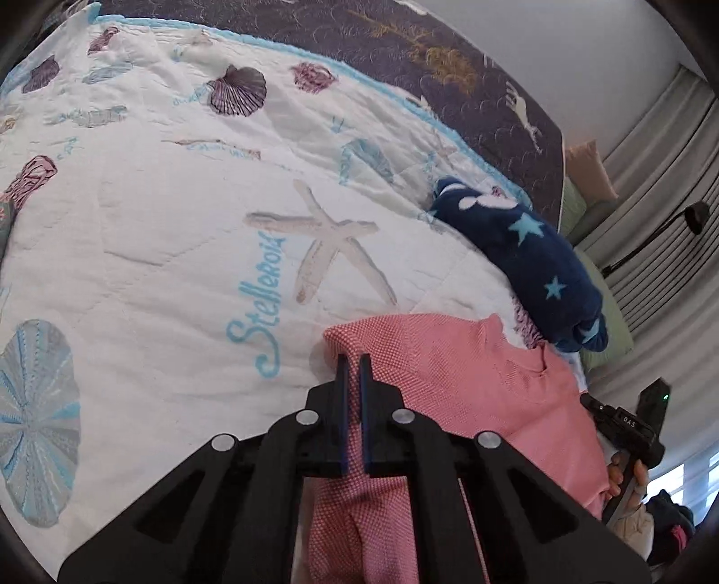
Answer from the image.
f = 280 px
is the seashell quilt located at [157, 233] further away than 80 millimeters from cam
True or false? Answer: true
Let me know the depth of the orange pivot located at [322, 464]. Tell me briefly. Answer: I can't find the orange pivot in this picture.
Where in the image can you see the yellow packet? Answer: I don't see any yellow packet in this image.
